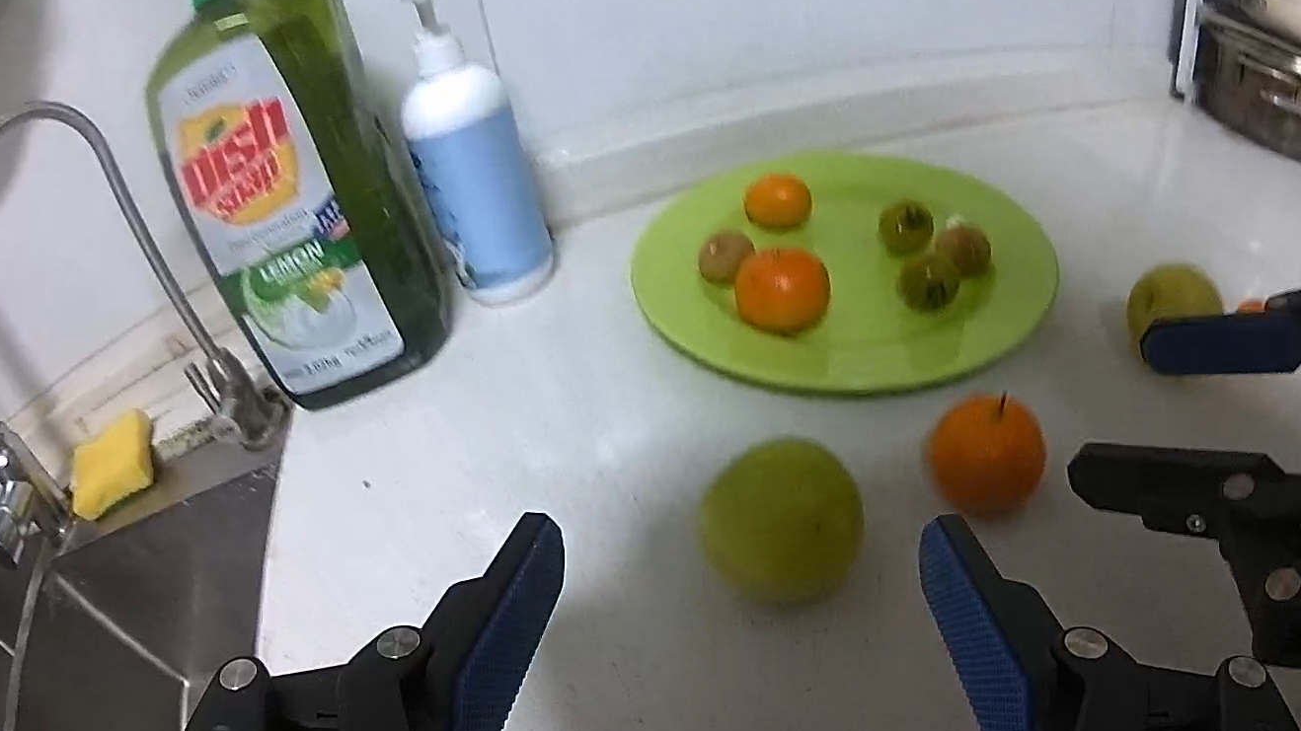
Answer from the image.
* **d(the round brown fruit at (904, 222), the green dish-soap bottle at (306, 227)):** 292 mm.
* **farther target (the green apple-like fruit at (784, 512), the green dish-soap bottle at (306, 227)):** The green dish-soap bottle.
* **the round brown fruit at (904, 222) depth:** 299 mm.
